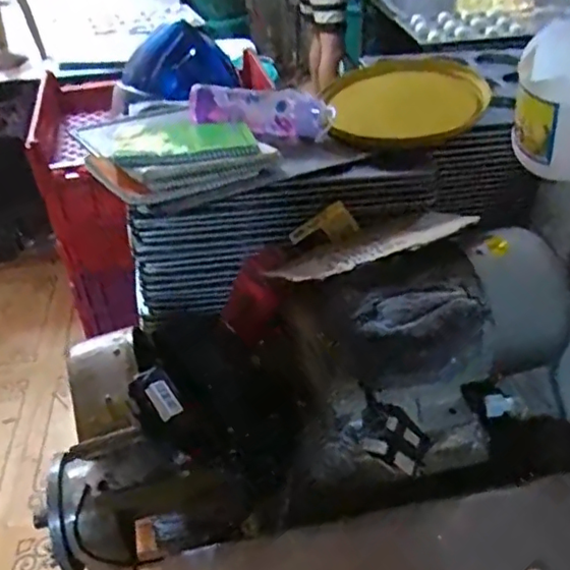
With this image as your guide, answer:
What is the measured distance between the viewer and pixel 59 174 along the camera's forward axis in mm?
1250

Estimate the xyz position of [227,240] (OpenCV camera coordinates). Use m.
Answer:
(-0.085, -0.065, 0.881)

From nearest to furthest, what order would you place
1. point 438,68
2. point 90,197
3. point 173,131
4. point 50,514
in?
point 50,514
point 173,131
point 438,68
point 90,197

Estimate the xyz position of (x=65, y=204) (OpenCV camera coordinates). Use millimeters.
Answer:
(-485, -179, 1325)

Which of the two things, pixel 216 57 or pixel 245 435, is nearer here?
pixel 245 435

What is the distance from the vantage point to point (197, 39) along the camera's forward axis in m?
1.289

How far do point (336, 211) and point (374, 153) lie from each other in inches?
4.65

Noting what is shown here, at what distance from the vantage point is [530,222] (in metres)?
1.049

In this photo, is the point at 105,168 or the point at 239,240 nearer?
the point at 105,168

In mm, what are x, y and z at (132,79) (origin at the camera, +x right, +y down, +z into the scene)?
(-329, -443, 1294)

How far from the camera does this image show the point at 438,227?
0.842 meters

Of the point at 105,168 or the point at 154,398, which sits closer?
the point at 154,398

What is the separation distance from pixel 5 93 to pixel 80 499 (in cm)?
199.6

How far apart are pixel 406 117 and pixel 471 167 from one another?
24.1 centimetres

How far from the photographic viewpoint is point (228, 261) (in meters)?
0.909

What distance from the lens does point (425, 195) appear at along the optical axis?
37.00 inches

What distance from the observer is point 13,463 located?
1.777 metres

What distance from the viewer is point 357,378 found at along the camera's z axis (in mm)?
811

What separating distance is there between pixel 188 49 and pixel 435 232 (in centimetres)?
67.7

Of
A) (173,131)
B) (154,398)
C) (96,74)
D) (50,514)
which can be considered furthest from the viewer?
(96,74)

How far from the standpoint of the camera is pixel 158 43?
3.923ft

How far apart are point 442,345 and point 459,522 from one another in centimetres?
21.4

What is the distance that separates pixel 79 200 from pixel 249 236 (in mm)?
621
